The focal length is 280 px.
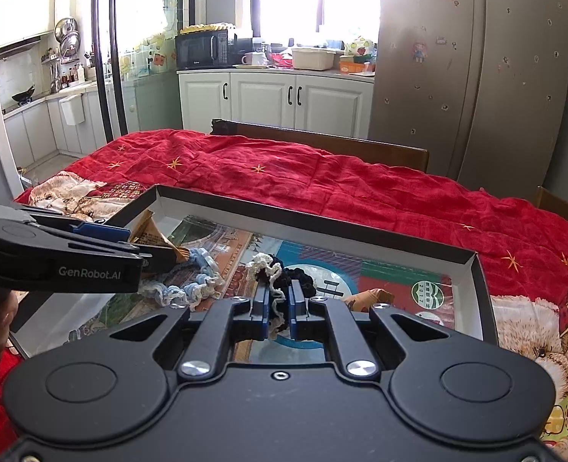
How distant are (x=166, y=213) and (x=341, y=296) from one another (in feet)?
0.65

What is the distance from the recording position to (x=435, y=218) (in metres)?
0.31

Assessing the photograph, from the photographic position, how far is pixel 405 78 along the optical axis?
3.127ft

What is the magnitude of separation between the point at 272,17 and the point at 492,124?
1.71m

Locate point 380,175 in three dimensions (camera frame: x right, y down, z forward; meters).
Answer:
(0.135, -0.076, 0.374)

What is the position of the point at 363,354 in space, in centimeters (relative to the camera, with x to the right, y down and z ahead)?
(1.9, 3.0, 6.2)

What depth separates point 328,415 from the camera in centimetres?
4.4

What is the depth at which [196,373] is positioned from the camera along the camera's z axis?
0.05 meters

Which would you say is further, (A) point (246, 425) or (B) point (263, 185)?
(B) point (263, 185)

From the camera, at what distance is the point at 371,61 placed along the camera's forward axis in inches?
53.91

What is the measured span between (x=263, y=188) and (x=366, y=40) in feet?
5.18

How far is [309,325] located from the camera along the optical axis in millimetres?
89

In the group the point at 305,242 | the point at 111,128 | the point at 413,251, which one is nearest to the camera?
the point at 413,251

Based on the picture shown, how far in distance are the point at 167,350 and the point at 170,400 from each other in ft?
0.07

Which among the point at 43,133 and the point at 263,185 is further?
the point at 43,133

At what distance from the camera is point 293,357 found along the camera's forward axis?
171mm

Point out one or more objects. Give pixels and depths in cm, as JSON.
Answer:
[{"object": "glossy picture sheet", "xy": [380, 278], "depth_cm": 22.2}]

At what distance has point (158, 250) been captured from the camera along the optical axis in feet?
0.60
